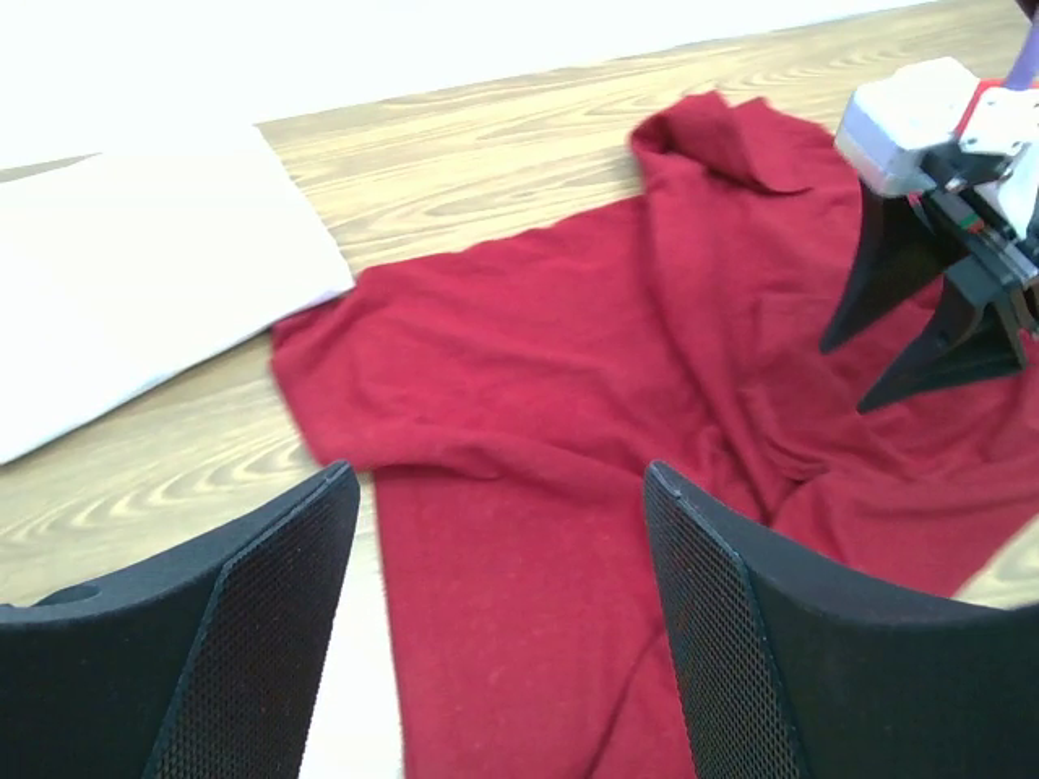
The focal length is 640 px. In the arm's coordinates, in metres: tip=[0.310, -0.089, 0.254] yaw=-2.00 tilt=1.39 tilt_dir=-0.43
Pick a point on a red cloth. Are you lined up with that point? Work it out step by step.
Red cloth: pixel (510, 377)
Spot straight below the gripper: (500, 638)
Offset right in the image ≈ 0.004 m
Offset up in the image ≈ 0.165 m
Image right, in the arm's axes = (cos(yaw), sin(yaw)) = (cos(-2.00), sin(-2.00)) = (-0.416, -0.909)
Image up, in the arm's axes = (-sin(yaw), cos(yaw)) = (0.909, -0.416)
Move = offset right · image right + offset up · image up = 0.004 · (-0.416, -0.909) + 0.165 · (0.909, -0.416) = (0.148, -0.072) m
New position = tip + move = (0.310, -0.089) + (0.148, -0.072) = (0.458, -0.161) m
Distance to move = √(0.148² + (-0.072)²) = 0.165 m
Lined up (within 0.02 m)? 0.165 ≥ 0.02, so no
